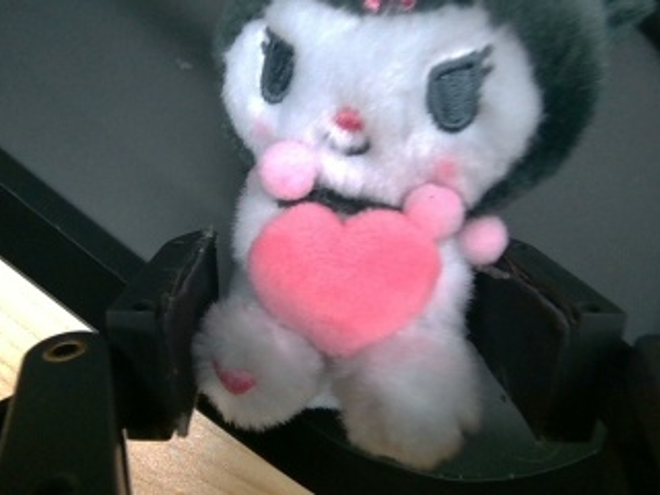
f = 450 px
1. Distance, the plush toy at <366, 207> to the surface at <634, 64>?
~3.9 inches
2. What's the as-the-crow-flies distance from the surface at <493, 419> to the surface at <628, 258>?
~2.3 inches
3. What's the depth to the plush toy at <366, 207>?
~3.1 inches
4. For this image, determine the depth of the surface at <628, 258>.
~5.0 inches
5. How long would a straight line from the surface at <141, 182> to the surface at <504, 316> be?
~3.8 inches
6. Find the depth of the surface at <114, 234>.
~4.7 inches
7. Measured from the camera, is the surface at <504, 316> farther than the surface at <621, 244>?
No
